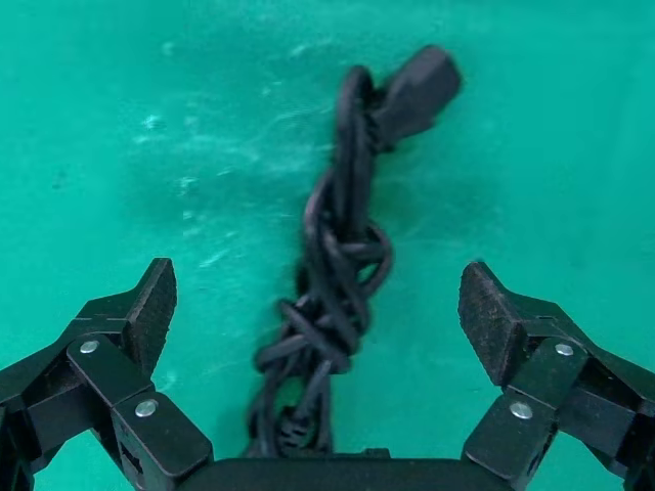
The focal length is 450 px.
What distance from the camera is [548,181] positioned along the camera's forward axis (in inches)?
7.95

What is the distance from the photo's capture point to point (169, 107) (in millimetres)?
186

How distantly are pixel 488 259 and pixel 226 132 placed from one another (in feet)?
0.427

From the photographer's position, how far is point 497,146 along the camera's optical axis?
0.197 metres

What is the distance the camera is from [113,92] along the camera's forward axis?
184 mm

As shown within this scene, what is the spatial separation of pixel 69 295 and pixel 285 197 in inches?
4.49

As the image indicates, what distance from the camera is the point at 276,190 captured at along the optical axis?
0.644 ft

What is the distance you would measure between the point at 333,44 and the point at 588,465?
24.2 centimetres

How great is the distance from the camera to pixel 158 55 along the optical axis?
18.1 centimetres

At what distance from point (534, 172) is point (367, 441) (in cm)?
15.1

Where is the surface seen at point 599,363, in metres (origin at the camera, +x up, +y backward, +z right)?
(-0.028, -0.111, 0.065)

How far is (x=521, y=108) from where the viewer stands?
19.4cm

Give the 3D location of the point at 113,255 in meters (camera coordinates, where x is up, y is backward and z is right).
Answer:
(-0.005, -0.199, -0.100)

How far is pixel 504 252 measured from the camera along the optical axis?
0.208m

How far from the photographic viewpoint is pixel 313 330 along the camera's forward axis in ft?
0.590

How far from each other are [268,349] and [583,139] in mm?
162

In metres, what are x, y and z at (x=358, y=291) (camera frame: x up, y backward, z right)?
(-0.018, -0.179, 0.012)

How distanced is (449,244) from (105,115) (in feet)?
0.532
